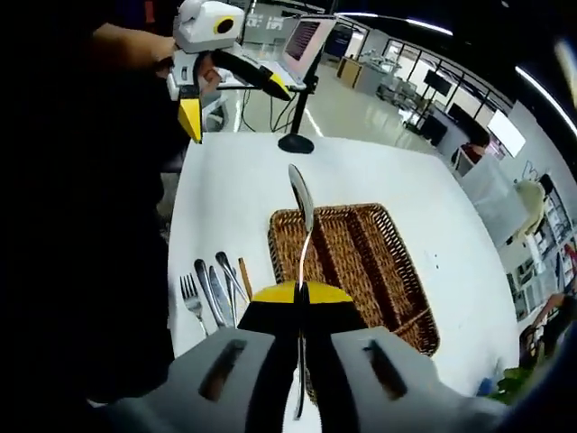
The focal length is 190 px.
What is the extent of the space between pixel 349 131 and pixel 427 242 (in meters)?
2.41

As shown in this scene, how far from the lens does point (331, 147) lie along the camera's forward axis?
1.902 ft

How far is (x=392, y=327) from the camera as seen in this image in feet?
0.82

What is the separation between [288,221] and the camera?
0.35 meters

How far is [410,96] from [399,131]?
209.2cm

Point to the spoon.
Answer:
[306, 211]

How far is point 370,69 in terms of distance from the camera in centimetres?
357.7

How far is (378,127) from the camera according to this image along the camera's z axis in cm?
294.5

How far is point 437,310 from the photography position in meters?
0.31

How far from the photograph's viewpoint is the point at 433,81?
2526 millimetres

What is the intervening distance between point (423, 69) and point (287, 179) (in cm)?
589.2

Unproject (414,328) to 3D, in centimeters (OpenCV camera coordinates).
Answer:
(23.4, 25.8, 26.6)

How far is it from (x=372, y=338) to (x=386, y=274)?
0.34 m

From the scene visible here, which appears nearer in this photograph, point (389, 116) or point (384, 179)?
point (384, 179)

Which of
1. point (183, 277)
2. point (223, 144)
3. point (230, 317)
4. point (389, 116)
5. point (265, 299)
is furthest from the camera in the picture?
point (389, 116)

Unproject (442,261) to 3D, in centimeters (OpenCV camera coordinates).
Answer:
(40.2, 16.8, 40.1)

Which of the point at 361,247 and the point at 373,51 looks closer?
the point at 361,247

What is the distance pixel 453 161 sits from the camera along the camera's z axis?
1.46 meters

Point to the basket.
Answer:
(379, 262)

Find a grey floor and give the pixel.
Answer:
(347, 113)
